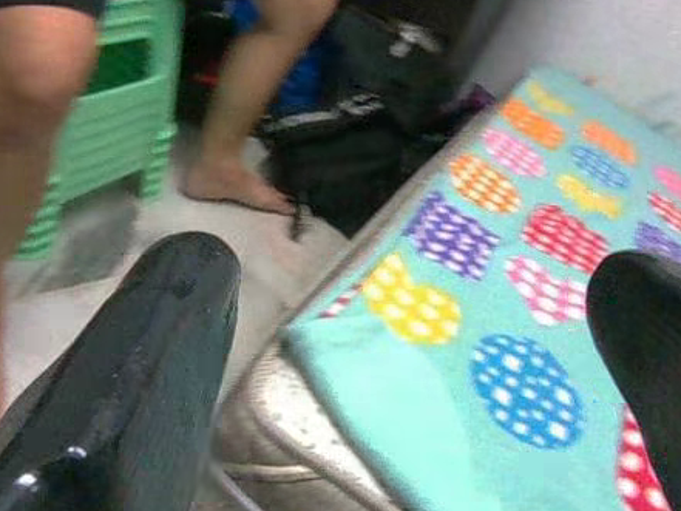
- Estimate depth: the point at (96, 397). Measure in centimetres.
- around 6.2 centimetres
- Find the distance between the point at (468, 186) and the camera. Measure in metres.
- around 0.899 metres
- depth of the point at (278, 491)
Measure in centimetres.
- around 50.8 centimetres
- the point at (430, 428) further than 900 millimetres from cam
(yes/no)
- no
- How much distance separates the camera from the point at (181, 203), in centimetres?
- around 126.9 centimetres
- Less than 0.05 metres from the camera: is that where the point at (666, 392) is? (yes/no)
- no
